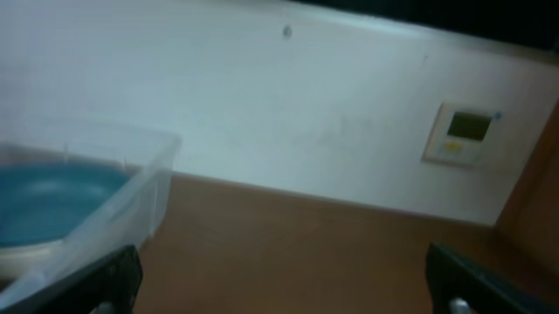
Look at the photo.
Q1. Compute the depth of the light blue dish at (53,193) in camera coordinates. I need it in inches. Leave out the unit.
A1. 16.5

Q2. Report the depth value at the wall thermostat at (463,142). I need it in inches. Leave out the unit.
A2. 23.5

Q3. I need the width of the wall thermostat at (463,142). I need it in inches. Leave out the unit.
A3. 5.8

